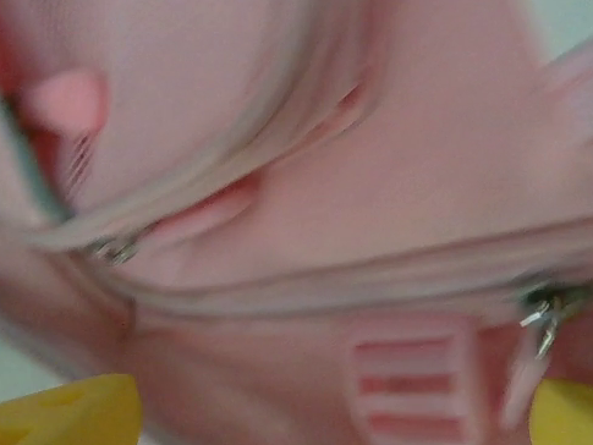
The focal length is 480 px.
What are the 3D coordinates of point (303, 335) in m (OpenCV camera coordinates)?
(0.002, 0.029, 0.125)

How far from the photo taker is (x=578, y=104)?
0.220 ft

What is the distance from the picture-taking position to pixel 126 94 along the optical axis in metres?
0.106

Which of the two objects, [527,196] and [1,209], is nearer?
[527,196]

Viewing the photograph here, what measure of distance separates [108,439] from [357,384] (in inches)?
2.25

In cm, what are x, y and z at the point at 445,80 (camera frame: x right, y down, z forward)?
(2.5, -2.4, 7.8)

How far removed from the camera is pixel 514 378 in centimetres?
9.5

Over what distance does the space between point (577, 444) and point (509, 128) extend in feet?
0.168

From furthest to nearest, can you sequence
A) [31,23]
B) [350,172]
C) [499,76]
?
[31,23] > [350,172] > [499,76]

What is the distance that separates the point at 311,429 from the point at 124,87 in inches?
3.74

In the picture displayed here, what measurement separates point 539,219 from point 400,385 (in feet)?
0.168

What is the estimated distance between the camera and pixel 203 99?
0.093 meters

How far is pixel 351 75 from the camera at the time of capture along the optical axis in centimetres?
8.5

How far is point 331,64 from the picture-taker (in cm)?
8.3

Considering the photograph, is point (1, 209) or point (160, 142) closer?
point (160, 142)

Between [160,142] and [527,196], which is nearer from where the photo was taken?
[527,196]

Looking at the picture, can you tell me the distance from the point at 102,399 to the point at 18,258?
89mm

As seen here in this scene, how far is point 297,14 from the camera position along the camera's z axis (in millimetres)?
78

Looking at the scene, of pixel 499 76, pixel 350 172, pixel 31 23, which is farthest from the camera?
pixel 31 23

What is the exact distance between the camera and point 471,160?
81 mm

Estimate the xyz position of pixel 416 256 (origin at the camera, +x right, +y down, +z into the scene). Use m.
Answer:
(0.024, 0.007, 0.095)

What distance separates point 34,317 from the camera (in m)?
0.155

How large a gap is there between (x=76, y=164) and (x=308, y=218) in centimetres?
5.9
